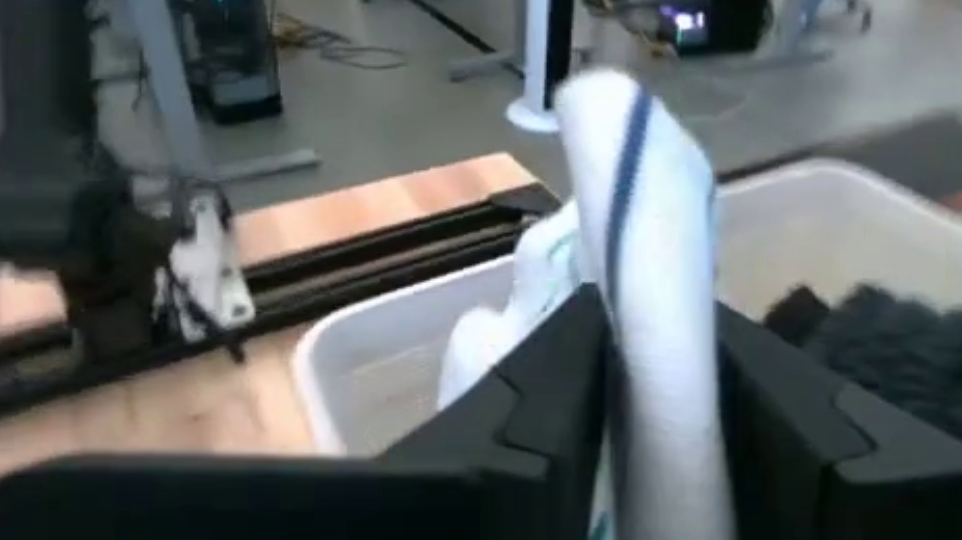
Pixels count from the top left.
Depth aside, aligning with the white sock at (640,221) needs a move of 0 inches to the left and 1 inch up.
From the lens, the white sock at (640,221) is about 4 inches away.
